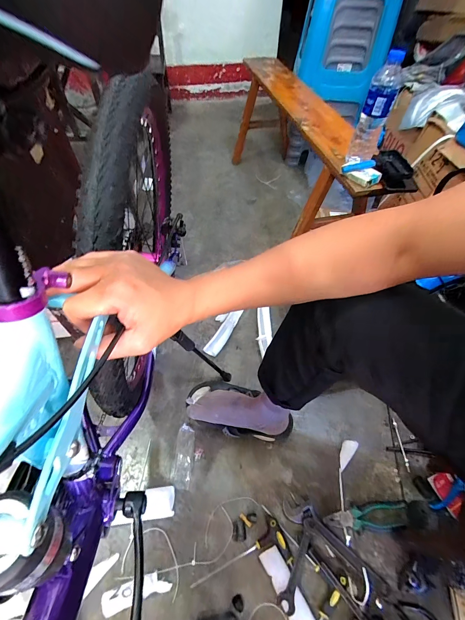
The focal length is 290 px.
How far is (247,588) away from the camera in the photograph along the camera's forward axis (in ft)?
1.86

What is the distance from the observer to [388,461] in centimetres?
71.1

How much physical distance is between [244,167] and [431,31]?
45.21 inches

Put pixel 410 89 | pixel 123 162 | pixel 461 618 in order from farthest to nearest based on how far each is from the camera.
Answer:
1. pixel 410 89
2. pixel 461 618
3. pixel 123 162

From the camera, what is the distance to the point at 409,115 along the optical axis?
43.96 inches

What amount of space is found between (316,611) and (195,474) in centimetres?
33.8

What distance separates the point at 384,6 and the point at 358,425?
5.419 feet

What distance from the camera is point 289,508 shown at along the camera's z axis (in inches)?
25.15

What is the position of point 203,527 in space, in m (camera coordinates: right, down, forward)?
(-0.064, 0.477, 0.627)

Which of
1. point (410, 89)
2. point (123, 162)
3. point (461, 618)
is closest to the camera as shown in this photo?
point (123, 162)

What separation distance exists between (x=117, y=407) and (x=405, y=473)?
69.1 cm

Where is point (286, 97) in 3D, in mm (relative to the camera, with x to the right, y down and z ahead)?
(196, -768, 1032)

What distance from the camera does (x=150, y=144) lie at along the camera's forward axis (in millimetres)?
616

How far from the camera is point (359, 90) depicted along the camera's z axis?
1296 millimetres

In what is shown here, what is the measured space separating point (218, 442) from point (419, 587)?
0.49 metres

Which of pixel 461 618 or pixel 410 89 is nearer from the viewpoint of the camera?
pixel 461 618

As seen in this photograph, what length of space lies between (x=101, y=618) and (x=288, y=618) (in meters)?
0.36

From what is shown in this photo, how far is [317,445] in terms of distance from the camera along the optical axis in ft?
2.40

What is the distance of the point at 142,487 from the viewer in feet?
2.20

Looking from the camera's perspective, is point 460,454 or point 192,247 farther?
point 192,247

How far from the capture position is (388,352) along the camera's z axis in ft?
1.17

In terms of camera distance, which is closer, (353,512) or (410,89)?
(353,512)

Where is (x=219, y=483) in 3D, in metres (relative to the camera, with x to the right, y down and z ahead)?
(-0.030, 0.410, 0.677)
